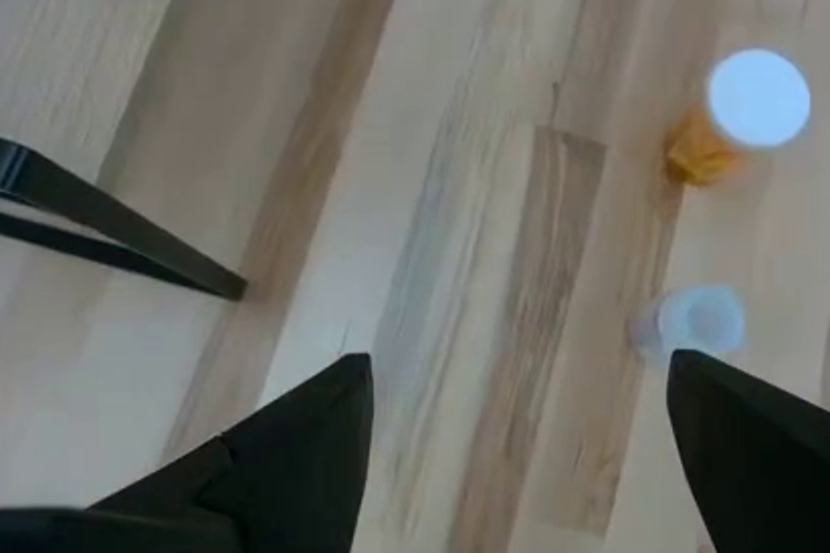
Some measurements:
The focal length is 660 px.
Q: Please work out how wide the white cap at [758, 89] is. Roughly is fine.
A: 4 centimeters.
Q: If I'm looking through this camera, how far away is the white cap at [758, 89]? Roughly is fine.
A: 28 centimeters.
